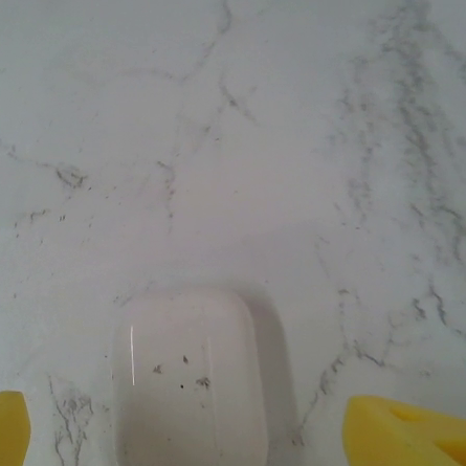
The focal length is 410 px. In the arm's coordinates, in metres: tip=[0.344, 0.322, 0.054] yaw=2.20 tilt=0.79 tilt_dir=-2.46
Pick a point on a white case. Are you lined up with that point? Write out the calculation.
White case: pixel (192, 393)
Spot straight below the gripper: (191, 407)
Error right in the image ≈ 0.001 m
Error up in the image ≈ 0.004 m
Image right, in the arm's axes = (cos(yaw), sin(yaw)) = (cos(2.20), sin(2.20)) = (-0.589, 0.808)
Image up, in the arm's axes = (-sin(yaw), cos(yaw)) = (-0.808, -0.589)
Move = error right · image right + error up · image up = 0.001 · (-0.589, 0.808) + 0.004 · (-0.808, -0.589) = (-0.004, -0.002) m
Target = tip + move = (0.344, 0.322) + (-0.004, -0.002) = (0.340, 0.320) m
Distance to move = √((-0.004)² + (-0.002)²) = 0.004 m
Lined up (within 0.02 m)? 0.004 < 0.02, so yes
